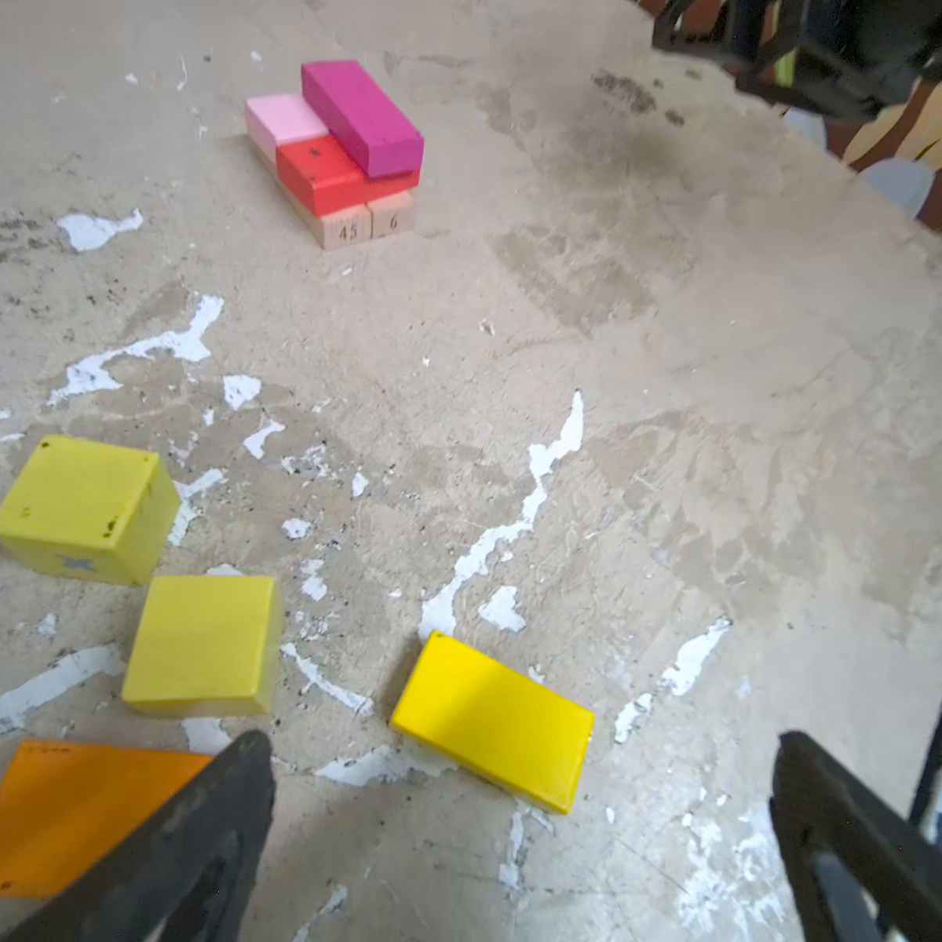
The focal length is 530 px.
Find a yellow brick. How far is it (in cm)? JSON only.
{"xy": [496, 723], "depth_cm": 15.9}
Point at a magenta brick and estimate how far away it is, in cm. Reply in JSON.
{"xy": [360, 115], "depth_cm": 24.0}
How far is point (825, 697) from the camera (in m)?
0.211
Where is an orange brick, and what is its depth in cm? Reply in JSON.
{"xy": [74, 815], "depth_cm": 12.3}
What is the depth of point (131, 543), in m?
0.149
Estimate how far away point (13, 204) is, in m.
0.218
